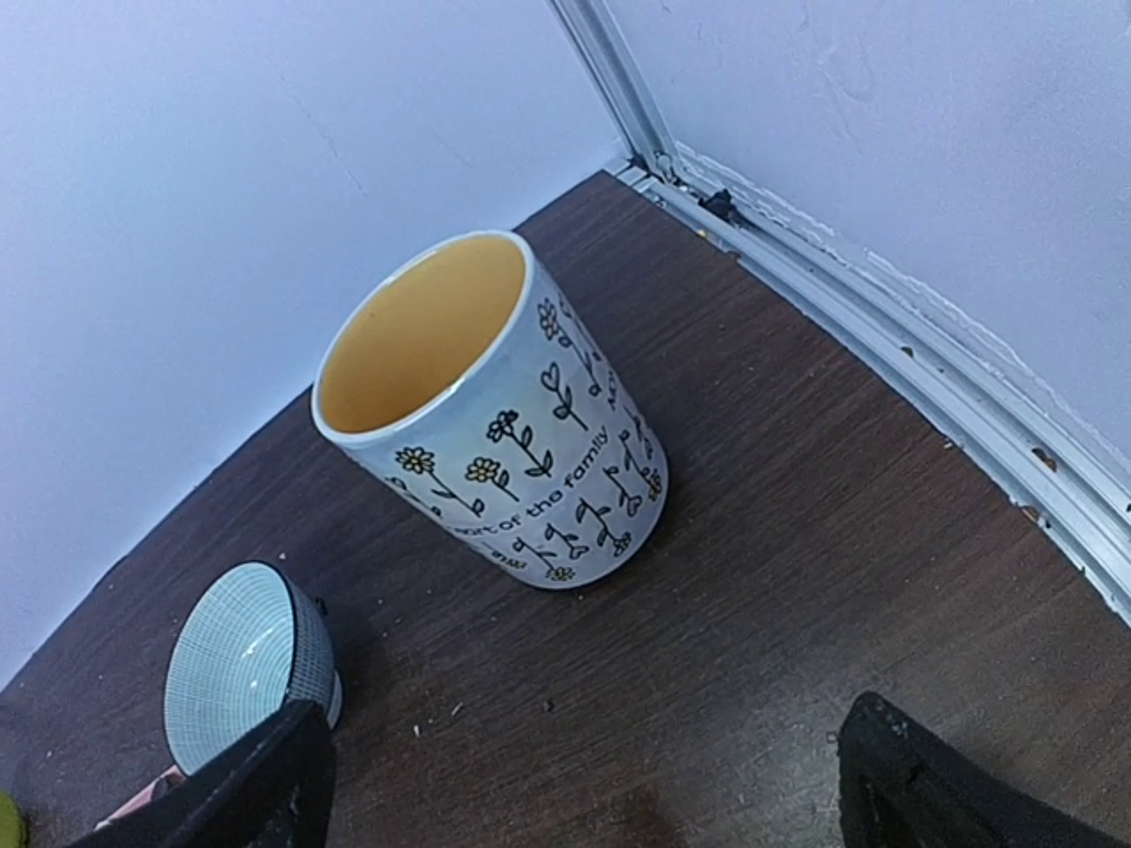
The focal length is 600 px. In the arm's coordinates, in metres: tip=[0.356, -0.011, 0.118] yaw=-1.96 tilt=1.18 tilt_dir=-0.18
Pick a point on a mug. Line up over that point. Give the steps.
Mug: pixel (504, 426)
Going straight down, the gripper lands at: (741, 783)
Error right in the image ≈ -0.028 m
Error up in the image ≈ 0.088 m
Image right, in the arm's axes = (cos(yaw), sin(yaw)) = (cos(-1.96), sin(-1.96)) = (-0.379, -0.925)
Image up, in the arm's axes = (-sin(yaw), cos(yaw)) = (0.925, -0.379)
Move = error right * image right + error up * image up = -0.028 * (-0.379, -0.925) + 0.088 * (0.925, -0.379) = (0.092, -0.007) m
Target = tip + move = (0.356, -0.011) + (0.092, -0.007) = (0.448, -0.018) m
Distance to move = sqrt(0.092^2 + (-0.007)^2) = 0.092 m
Lined up before the move (within 0.02 m)? 0.092 >= 0.02, so no
